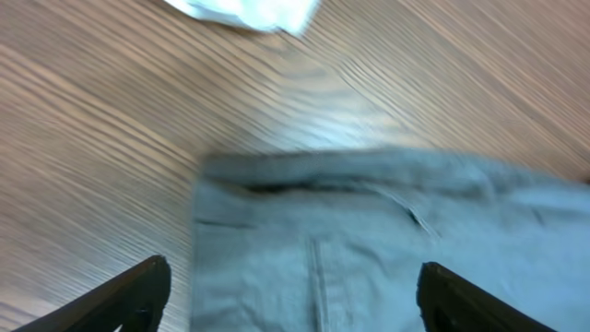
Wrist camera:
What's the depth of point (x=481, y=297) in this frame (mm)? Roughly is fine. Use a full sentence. The range from the camera to point (x=481, y=297) is 68 mm.
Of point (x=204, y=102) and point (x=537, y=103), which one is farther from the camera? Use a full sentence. Of point (x=537, y=103) and point (x=204, y=102), the one sitting further away is point (x=537, y=103).
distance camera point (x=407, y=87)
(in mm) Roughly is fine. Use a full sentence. Point (x=407, y=87) sits 274 mm from the camera.
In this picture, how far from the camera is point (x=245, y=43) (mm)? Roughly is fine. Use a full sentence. The camera is separated from point (x=245, y=43) by 247 mm.
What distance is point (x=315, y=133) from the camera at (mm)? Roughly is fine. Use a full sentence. Judging by eye, point (x=315, y=133) is 263 mm from the camera.
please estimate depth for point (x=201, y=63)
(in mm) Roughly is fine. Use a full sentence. Relative to the camera, point (x=201, y=63) sits at a depth of 243 mm.
